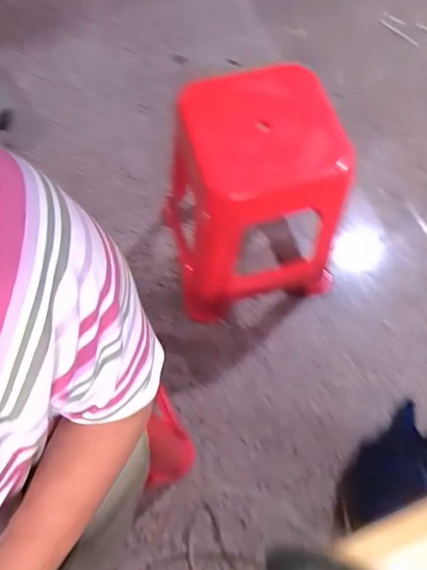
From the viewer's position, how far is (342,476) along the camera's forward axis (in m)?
1.02

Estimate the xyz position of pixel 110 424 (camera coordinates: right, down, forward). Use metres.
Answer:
(-0.089, 0.121, 0.379)

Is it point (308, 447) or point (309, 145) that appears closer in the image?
point (309, 145)

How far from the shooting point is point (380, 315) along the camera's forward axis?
1189mm

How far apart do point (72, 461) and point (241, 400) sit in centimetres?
78.1

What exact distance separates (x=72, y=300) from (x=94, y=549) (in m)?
0.40

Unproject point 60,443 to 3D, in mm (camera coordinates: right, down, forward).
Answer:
(-131, 135, 374)

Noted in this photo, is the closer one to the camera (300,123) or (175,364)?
(300,123)

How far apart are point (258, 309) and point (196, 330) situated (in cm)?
17.5

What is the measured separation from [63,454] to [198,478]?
29.57 inches

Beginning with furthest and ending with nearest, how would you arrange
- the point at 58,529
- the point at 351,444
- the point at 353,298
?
the point at 353,298 > the point at 351,444 > the point at 58,529

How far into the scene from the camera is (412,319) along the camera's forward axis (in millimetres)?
1202

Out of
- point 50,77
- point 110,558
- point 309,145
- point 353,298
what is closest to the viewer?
point 110,558

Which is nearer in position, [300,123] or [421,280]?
[300,123]

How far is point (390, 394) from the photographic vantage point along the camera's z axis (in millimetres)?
1094

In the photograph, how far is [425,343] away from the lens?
1.16m

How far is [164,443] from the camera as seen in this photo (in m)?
0.83

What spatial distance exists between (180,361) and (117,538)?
61.1 cm

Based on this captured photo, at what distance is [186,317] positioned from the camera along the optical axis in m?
1.17

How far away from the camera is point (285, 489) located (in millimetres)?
1021

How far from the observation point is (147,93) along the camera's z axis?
1.46 metres

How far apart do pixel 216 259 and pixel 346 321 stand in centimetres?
43.2

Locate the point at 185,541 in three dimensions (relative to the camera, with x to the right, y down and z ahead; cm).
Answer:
(-6.4, 57.8, 98.8)
